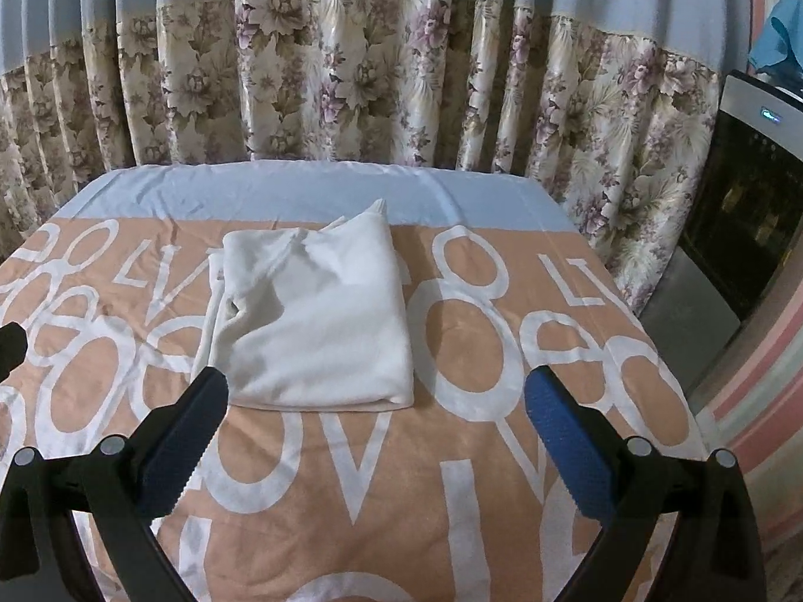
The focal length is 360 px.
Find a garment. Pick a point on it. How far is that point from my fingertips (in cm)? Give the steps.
Where the fingertips would meet: pixel (375, 369), depth ≈ 12.9 cm
Garment: pixel (319, 316), depth ≈ 32.8 cm
Forward = object depth - fingertip depth = 32.8 - 12.9 = 19.9 cm
Right of the fingertips ≈ -4.9 cm
Down from the fingertips ≈ 0.7 cm
Total distance = √(forward² + right² + down²) = √(19.9² + (-4.9)² + 0.7²) = 20.5 cm
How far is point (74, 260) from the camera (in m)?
0.43
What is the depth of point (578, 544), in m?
0.18
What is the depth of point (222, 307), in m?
0.31
